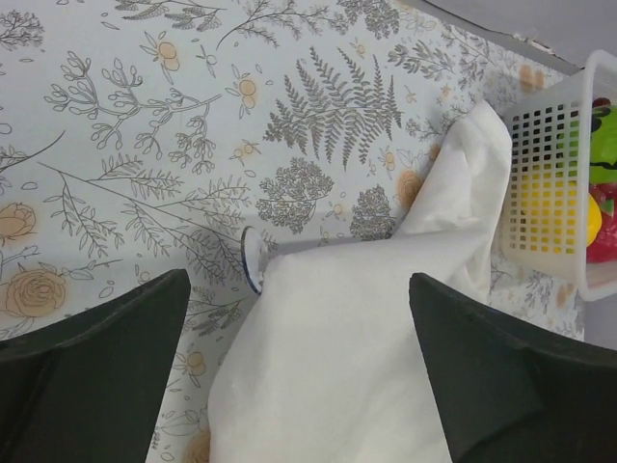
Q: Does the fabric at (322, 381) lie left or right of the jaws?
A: right
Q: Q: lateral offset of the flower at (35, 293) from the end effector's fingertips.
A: left: 14.2 centimetres
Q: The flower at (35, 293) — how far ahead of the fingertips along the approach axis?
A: about 2.2 centimetres
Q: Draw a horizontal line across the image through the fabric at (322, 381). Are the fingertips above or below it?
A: above
